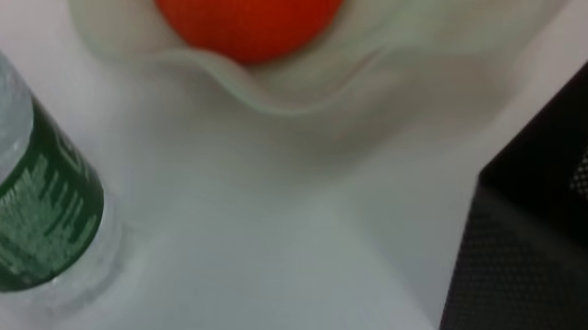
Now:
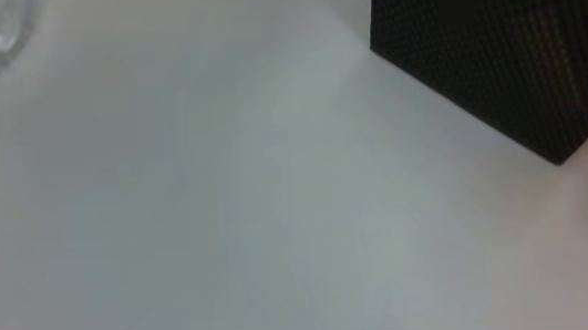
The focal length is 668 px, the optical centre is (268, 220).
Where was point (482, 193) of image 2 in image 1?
out of view
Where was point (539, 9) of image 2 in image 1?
out of view
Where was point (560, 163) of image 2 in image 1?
out of view
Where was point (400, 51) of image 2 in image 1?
out of view
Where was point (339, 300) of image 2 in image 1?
out of view
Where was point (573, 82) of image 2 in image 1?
out of view
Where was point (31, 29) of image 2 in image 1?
[119, 267]
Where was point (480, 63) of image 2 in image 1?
out of view
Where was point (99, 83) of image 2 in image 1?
[174, 328]
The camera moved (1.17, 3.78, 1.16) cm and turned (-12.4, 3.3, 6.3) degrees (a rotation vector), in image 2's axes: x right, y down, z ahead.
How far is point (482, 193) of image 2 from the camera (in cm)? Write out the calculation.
Match in image 1: out of view, so can't triangulate
Depth by eye ≈ 20.5 cm
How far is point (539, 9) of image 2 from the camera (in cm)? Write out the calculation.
Match in image 1: out of view, so can't triangulate
Depth by eye ≈ 15.0 cm
